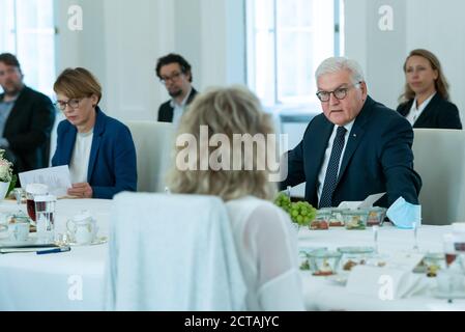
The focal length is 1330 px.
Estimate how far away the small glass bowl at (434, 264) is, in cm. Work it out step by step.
Endpoints: (434, 252), (434, 277)
True size ≈ 6.6 cm
Size in pixels = 277 − 252 = 25 px
Distance = focal length × true size / size in pixels = 1330 × 6.6 / 25 = 351.1 cm
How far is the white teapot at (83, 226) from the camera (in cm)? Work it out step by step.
Endpoints: (81, 211), (81, 245)
True size ≈ 11.2 cm
Size in pixels = 245 − 211 = 34 px
Distance = focal length × true size / size in pixels = 1330 × 11.2 / 34 = 438.1 cm
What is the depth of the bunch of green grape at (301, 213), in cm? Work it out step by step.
Endpoints: (289, 211), (316, 211)
True size ≈ 8.8 cm
Size in pixels = 316 − 289 = 27 px
Distance = focal length × true size / size in pixels = 1330 × 8.8 / 27 = 433.5 cm
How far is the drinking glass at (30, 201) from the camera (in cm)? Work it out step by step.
Endpoints: (34, 183), (34, 221)
True size ≈ 14.2 cm
Size in pixels = 221 − 183 = 38 px
Distance = focal length × true size / size in pixels = 1330 × 14.2 / 38 = 497.0 cm
